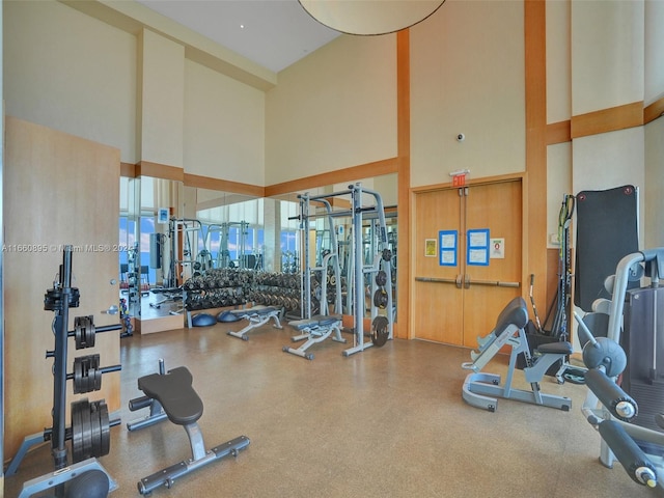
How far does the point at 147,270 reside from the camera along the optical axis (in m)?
5.88

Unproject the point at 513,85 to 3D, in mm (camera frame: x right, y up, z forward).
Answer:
(2418, 2182, 4301)

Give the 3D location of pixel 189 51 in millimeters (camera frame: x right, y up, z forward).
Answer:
(-2836, 3930, 6402)

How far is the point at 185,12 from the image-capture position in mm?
5746

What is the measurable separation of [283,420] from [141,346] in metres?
3.33

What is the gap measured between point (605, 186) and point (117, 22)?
306 inches

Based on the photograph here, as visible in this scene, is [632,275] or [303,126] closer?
[632,275]

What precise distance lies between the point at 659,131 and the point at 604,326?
91.9 inches

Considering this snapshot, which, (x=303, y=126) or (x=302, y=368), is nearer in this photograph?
(x=302, y=368)

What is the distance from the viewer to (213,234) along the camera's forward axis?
22.8 feet

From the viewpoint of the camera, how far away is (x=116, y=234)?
2.76 meters

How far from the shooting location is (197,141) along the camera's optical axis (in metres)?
6.87

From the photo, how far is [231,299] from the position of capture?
707 cm

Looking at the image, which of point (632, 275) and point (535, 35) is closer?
point (632, 275)

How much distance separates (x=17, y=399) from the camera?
2236mm

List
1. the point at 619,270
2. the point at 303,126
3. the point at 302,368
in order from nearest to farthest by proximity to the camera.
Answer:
the point at 619,270
the point at 302,368
the point at 303,126

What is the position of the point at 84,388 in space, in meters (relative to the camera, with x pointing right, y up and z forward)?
(-1.41, -0.79, 1.83)

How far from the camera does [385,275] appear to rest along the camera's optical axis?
4.87 m

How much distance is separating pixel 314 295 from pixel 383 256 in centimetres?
168

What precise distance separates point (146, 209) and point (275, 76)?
436 cm

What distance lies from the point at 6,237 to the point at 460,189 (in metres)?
4.98

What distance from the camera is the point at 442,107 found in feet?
16.1

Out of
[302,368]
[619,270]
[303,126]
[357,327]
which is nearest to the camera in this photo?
[619,270]
